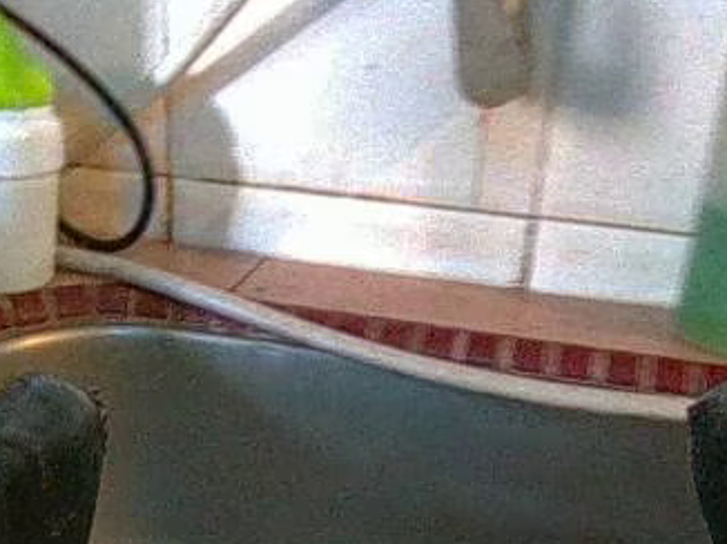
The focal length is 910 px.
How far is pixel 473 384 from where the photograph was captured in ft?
1.184

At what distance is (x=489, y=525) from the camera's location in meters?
0.379

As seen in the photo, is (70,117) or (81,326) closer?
(81,326)

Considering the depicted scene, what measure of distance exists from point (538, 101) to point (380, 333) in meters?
0.132

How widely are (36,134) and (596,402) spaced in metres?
0.253

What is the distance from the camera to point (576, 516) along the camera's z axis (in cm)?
36.9

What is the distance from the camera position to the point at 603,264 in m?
0.437

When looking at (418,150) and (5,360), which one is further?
(418,150)

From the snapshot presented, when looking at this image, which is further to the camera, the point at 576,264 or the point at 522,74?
the point at 576,264

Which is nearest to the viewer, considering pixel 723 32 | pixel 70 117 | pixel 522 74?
pixel 522 74

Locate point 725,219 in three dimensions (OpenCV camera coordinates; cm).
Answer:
(14.8, -2.1, 37.6)

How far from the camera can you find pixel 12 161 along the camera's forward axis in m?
0.374

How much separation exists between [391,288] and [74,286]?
0.149 m

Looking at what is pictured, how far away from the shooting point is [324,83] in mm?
441

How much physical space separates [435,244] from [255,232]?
94 mm

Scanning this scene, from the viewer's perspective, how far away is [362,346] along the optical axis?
37.5cm

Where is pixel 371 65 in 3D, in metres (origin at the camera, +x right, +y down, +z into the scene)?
(0.003, -0.097, 0.434)

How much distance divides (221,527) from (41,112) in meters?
0.201

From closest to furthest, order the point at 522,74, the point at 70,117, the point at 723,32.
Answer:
the point at 522,74
the point at 723,32
the point at 70,117

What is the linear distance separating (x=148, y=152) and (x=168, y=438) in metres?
0.141

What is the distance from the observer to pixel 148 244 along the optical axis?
0.468m

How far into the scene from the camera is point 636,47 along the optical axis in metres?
0.409

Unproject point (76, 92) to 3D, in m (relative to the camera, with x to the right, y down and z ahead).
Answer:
(-0.147, -0.091, 0.462)
